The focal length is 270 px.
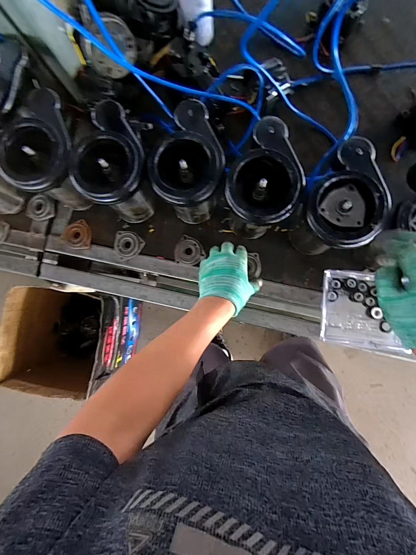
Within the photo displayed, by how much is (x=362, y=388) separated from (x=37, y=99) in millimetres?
1581

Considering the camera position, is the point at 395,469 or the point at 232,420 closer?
the point at 232,420

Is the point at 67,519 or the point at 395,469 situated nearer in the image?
the point at 67,519

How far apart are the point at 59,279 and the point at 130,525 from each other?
0.54 meters

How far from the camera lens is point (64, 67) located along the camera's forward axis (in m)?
0.52

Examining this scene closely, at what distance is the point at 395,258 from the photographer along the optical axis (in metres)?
0.31

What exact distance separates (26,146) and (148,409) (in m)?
0.46

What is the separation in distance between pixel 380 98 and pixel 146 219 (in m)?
0.58

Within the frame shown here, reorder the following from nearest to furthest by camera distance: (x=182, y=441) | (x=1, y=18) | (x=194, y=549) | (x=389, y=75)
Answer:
(x=194, y=549) < (x=182, y=441) < (x=1, y=18) < (x=389, y=75)

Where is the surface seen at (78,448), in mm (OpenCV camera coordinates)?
(-130, 172, 266)

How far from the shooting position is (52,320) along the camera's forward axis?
1180 millimetres

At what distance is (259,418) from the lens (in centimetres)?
32.6

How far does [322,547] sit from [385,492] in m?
0.08

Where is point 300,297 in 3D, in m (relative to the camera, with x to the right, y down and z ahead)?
(0.203, 0.044, 0.582)

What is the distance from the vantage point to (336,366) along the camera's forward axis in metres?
1.33

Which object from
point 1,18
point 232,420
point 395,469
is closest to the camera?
point 232,420

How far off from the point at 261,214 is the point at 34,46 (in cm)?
52.1

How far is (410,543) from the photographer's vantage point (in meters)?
0.19

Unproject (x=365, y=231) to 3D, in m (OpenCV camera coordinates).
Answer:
(0.234, -0.068, 0.394)

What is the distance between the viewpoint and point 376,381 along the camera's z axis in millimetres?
1269

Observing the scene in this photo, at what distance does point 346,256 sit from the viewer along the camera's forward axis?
57.0 cm

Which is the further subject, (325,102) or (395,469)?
(395,469)

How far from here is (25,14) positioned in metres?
0.43
